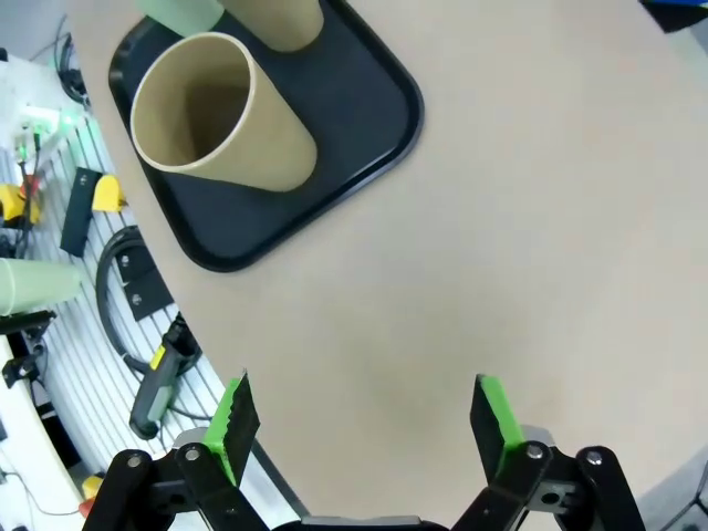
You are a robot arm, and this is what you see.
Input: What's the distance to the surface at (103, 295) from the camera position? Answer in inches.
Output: 22.2 in or so.
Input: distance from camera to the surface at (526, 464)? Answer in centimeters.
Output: About 8.9 cm from the camera.
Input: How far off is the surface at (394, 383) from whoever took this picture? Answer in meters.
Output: Roughly 0.346 m from the viewpoint.
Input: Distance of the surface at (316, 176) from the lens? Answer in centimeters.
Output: Maybe 34.2 cm.
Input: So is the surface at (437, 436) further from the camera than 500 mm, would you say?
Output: No
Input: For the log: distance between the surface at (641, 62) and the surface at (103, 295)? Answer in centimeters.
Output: Somewhere around 78.7 cm.
